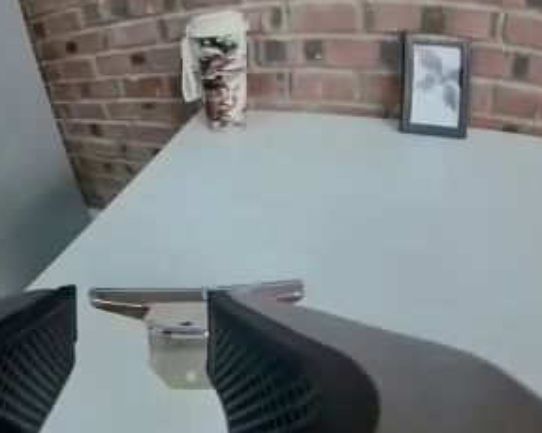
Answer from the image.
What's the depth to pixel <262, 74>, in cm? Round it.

Around 47 centimetres.

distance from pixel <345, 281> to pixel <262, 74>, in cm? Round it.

Around 37 centimetres.

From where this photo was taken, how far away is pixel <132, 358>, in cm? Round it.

Around 18 centimetres.

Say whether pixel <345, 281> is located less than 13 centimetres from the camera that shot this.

No.

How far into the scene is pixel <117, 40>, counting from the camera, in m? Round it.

Around 0.44 metres.

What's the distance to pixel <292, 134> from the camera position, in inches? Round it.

Around 18 inches.

